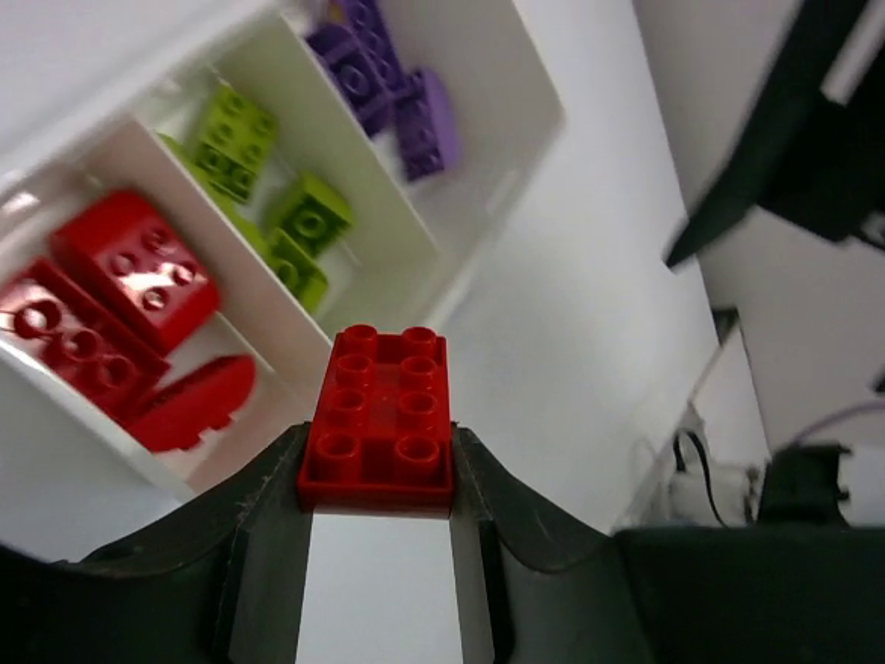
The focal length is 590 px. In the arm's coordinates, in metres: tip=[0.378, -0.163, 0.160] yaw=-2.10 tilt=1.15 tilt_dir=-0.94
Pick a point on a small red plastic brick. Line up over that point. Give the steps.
Small red plastic brick: pixel (378, 445)
Going straight down, the gripper lands at: (188, 438)
Error right in the image ≈ -0.015 m (as if seen from straight overhead; perspective puts the point's pixel right of the landing spot)
Error up in the image ≈ -0.002 m
Image right, in the arm's axes = (cos(yaw), sin(yaw)) = (cos(-2.10), sin(-2.10)) = (-0.505, -0.863)
Image up, in the arm's axes = (-sin(yaw), cos(yaw)) = (0.863, -0.505)
Move = error right × image right + error up × image up = -0.015 × (-0.505, -0.863) + (-0.002) × (0.863, -0.505) = (0.006, 0.014) m
Goal = tip + move = (0.378, -0.163) + (0.006, 0.014) = (0.384, -0.149) m
Length of the move = √(0.006² + 0.014²) = 0.015 m
Already lined up (within 0.02 m)? 0.015 < 0.02, so yes
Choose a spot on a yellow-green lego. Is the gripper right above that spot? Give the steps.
Yellow-green lego: pixel (312, 212)
Going straight down, the gripper lands at: (188, 438)
Error right in the image ≈ 0.059 m
Error up in the image ≈ 0.110 m
Image right, in the arm's axes = (cos(yaw), sin(yaw)) = (cos(-2.10), sin(-2.10)) = (-0.505, -0.863)
Image up, in the arm's axes = (-sin(yaw), cos(yaw)) = (0.863, -0.505)
Move = error right × image right + error up × image up = 0.059 × (-0.505, -0.863) + 0.110 × (0.863, -0.505) = (0.065, -0.106) m
Goal = tip + move = (0.378, -0.163) + (0.065, -0.106) = (0.443, -0.269) m
Length of the move = √(0.065² + (-0.106)²) = 0.124 m
Lined up (within 0.02 m)? 0.124 ≥ 0.02, so no
